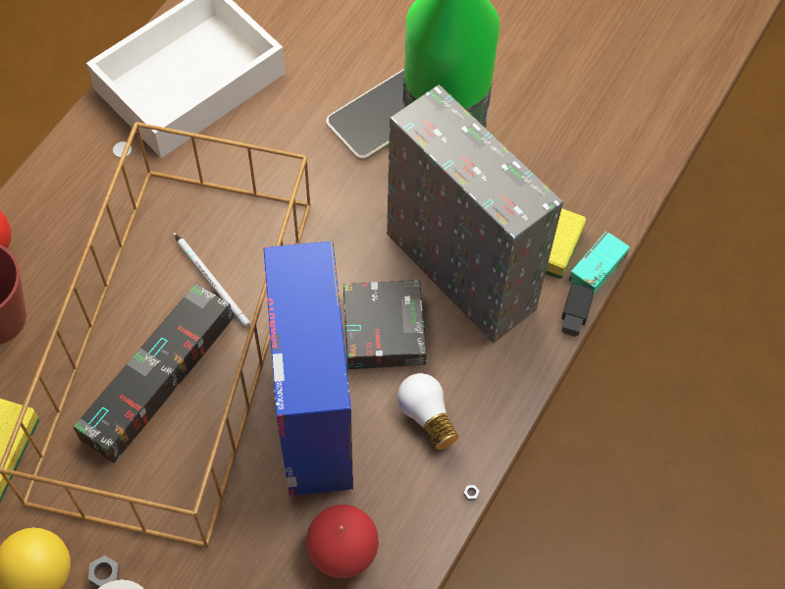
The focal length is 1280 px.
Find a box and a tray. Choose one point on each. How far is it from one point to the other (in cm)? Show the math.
Box: pixel (469, 212), depth ≈ 116.0 cm
Tray: pixel (186, 70), depth ≈ 145.7 cm
Gap in the image plane ≈ 35.3 cm
Depth gap = 145.7 − 116.0 = 29.7 cm
Distance = √(gap in the image plane² + depth gap²) = √(35.3² + 29.7²) = 46.1 cm
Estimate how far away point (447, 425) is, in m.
1.226
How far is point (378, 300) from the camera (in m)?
1.292
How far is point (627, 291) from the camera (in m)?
2.338
